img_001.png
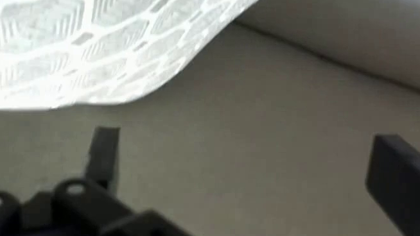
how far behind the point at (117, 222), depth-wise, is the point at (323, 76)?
57.8 centimetres.
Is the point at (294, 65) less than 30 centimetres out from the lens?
No.
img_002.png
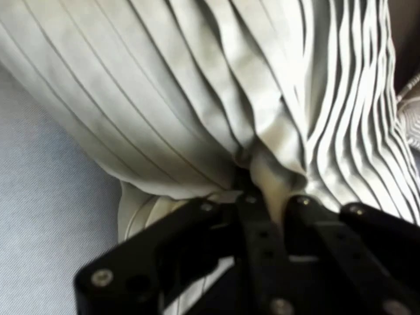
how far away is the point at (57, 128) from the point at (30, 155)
3.3 centimetres.
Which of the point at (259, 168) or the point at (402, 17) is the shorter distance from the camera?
The point at (259, 168).
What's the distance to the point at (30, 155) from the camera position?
27.4 centimetres.
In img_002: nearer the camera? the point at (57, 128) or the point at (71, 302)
The point at (71, 302).
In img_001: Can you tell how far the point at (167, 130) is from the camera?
52.6 centimetres.
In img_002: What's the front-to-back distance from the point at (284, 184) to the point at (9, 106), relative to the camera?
13.6 centimetres.
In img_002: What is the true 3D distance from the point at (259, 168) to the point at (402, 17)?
42.7 centimetres.
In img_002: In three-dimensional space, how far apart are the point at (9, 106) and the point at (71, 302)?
26.3 centimetres.
